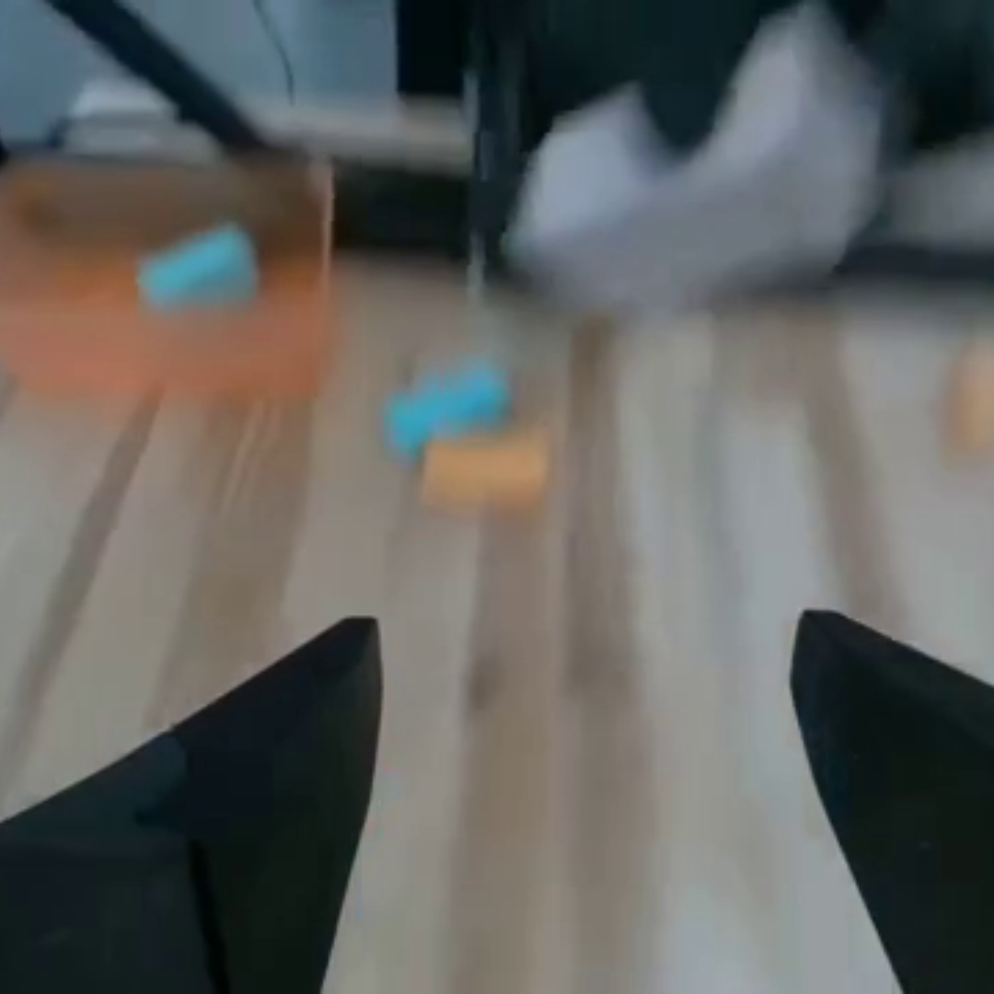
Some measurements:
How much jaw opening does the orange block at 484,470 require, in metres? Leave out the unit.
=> 0.036
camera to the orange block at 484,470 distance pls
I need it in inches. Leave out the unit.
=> 18.2
